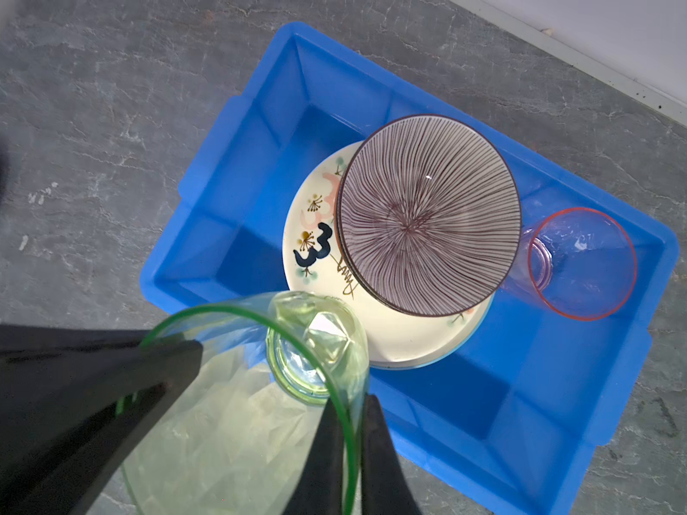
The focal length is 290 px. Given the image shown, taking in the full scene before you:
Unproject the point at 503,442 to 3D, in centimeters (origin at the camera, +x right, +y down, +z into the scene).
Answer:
(15.6, 16.8, 28.4)

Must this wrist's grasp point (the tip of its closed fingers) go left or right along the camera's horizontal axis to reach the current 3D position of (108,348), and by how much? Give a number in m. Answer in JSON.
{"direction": "left", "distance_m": 0.069}

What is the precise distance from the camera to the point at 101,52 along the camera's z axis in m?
0.342

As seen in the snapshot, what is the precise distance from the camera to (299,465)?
4.90 inches

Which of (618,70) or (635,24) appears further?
(618,70)

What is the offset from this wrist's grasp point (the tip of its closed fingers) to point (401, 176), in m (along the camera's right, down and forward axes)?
(0.040, -0.102, 0.108)

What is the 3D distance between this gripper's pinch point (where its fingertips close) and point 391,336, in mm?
184

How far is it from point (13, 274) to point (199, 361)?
14.83 inches

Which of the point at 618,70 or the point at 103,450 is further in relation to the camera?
the point at 618,70

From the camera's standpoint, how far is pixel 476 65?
331mm

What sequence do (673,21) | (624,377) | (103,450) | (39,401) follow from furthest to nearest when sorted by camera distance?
(673,21), (624,377), (103,450), (39,401)

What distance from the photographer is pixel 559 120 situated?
0.326 m

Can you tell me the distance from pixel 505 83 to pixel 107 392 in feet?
1.381

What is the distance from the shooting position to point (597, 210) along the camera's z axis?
22.5 centimetres

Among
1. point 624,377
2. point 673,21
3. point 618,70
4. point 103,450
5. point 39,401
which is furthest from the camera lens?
point 618,70

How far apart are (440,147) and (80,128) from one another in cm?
40.6

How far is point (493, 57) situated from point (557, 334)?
29.9 cm

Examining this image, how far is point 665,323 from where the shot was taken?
1.029 feet

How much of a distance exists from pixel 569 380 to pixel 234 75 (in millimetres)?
450

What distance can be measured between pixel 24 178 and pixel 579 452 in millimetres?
598

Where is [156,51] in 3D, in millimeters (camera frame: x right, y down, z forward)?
(-223, -230, 341)

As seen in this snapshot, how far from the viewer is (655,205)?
1.049 feet

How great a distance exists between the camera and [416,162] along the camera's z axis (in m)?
0.196

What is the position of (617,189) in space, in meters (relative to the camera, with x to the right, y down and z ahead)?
(0.314, -0.074, 0.321)

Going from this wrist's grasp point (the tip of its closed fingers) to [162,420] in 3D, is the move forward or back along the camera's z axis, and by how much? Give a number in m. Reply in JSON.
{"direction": "forward", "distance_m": 0.019}

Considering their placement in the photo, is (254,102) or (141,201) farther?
(141,201)

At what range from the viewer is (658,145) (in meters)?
0.323
